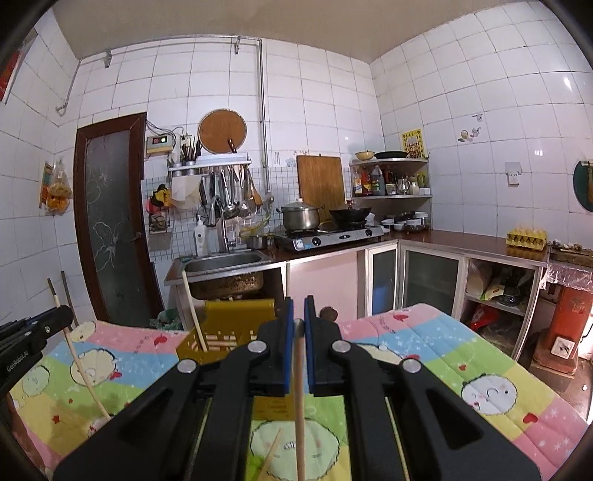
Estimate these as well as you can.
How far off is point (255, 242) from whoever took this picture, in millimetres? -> About 1624 millimetres.
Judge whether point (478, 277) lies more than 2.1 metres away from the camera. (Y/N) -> N.
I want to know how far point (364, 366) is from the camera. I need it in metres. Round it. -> About 0.07 metres.
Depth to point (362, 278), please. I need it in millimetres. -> About 1507 millimetres.
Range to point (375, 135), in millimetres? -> About 2141 millimetres.
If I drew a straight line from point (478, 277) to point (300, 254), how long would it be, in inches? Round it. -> About 44 inches.
